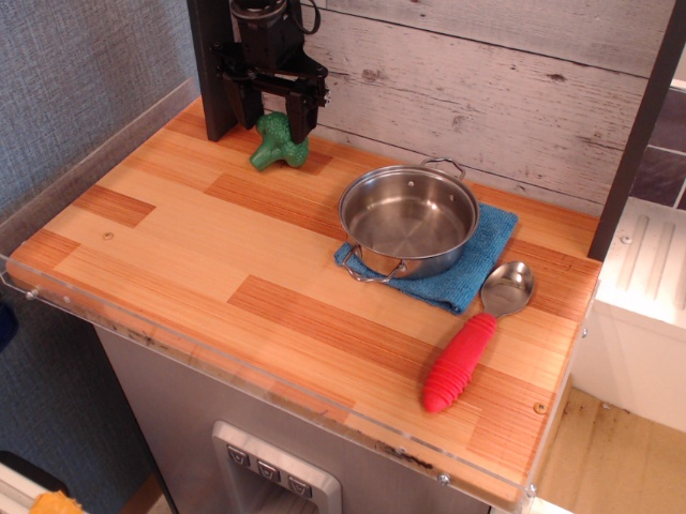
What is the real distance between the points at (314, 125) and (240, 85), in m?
0.07
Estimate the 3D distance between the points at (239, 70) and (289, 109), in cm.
5.6
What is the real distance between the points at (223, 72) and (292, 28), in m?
0.07
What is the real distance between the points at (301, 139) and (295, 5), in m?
0.10
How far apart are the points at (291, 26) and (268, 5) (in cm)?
3.6
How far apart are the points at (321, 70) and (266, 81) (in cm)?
5.1
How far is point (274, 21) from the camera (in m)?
0.46
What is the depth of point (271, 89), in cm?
50.8
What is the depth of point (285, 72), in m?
0.48
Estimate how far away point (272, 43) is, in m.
0.47
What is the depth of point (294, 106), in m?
0.49
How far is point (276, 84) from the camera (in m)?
0.50
